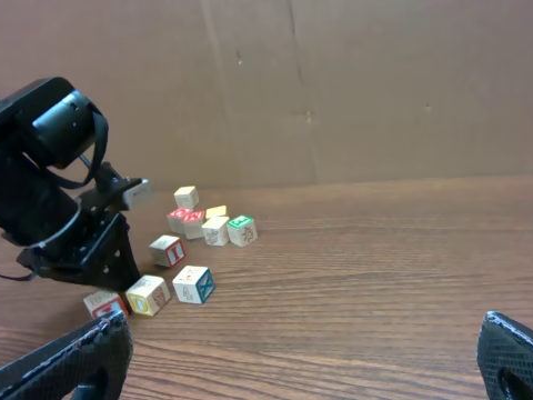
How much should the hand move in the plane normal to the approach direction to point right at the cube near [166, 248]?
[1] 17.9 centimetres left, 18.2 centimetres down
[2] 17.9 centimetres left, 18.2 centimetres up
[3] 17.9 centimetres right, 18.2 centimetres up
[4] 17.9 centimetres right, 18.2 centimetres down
1
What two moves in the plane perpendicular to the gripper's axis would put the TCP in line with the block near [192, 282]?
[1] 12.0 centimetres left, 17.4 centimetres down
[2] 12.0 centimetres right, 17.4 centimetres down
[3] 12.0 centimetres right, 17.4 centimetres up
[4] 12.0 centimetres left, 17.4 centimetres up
1
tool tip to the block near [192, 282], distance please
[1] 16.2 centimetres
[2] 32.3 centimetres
2
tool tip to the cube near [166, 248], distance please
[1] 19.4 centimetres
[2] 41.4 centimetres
2
